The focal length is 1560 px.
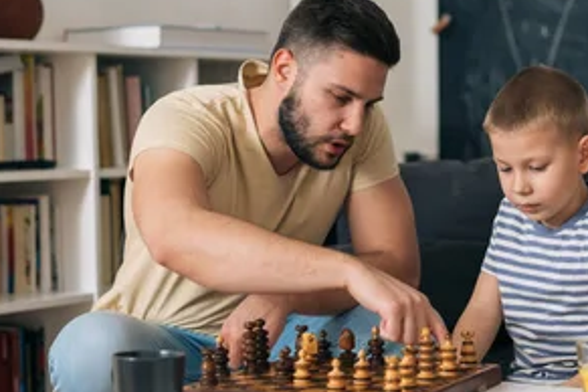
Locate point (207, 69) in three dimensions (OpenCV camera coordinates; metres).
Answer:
(-0.23, -0.34, 4.22)

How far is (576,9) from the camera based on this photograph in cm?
499

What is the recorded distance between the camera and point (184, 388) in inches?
72.7

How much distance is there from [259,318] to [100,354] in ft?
0.76

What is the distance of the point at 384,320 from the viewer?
1.94 m

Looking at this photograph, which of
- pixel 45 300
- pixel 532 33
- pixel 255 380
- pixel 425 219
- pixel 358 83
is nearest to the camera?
pixel 255 380

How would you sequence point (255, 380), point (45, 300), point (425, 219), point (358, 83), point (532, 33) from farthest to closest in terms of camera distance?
point (532, 33), point (45, 300), point (425, 219), point (358, 83), point (255, 380)

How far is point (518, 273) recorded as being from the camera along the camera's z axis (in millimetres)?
2421

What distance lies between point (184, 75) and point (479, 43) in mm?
1458

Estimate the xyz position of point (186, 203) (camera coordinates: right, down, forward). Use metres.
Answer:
(-0.15, 0.01, 2.20)

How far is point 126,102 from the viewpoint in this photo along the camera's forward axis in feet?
13.2

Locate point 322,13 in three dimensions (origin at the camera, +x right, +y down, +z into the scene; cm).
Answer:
(4, -27, 228)

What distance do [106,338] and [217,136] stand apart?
14.1 inches

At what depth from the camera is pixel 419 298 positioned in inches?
77.3

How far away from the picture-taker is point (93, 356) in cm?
224

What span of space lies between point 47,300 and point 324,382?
6.55 feet

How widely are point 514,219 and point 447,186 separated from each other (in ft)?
2.30

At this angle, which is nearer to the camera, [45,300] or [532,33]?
[45,300]

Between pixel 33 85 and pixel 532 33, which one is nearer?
pixel 33 85

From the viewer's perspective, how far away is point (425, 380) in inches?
72.1

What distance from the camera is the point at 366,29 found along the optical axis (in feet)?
7.39

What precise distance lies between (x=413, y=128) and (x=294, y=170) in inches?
116

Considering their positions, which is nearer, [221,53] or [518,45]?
[221,53]
